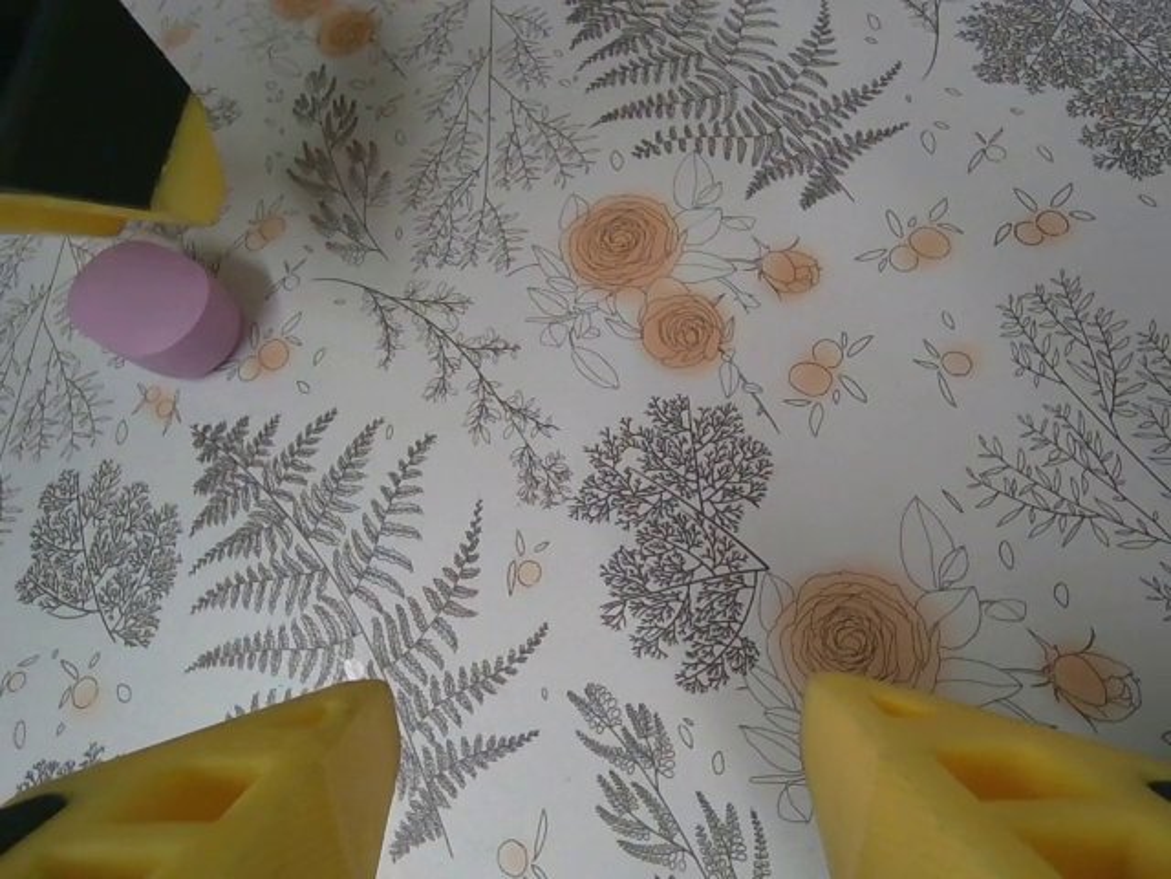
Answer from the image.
### Before I do anything, I need to know how wide the pink case at pixel x=143, y=301 is. Report lengths in inches.
about 1.6 inches

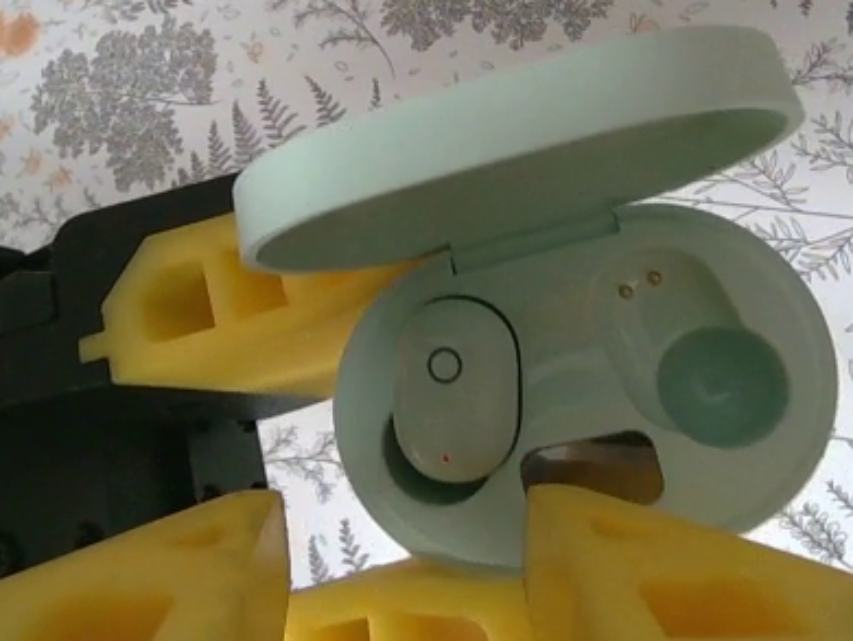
### Before I do anything, I need to know how wide the earbud at pixel x=460, y=355 is. Report lengths in inches.
about 0.6 inches

